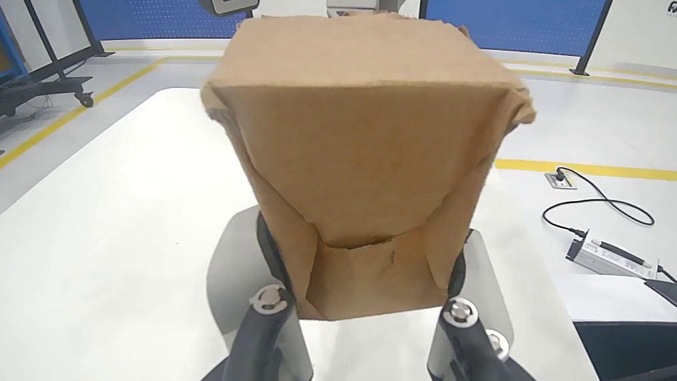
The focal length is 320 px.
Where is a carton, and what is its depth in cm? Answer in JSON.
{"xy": [364, 132], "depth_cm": 6.7}
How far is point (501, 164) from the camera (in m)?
1.623
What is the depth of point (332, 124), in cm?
6.5
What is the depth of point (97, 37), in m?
2.696
